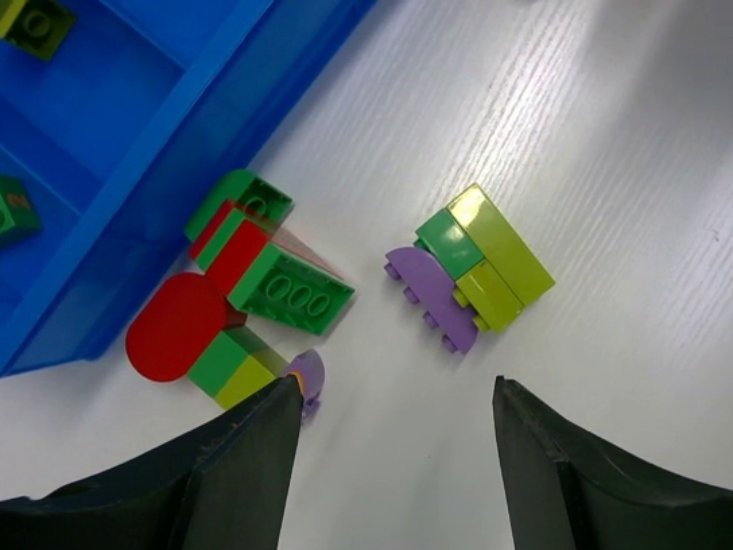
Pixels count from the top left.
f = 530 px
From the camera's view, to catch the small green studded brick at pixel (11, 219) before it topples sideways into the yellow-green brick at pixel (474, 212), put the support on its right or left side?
Right.
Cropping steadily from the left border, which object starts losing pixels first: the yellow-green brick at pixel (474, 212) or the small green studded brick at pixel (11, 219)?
The small green studded brick.
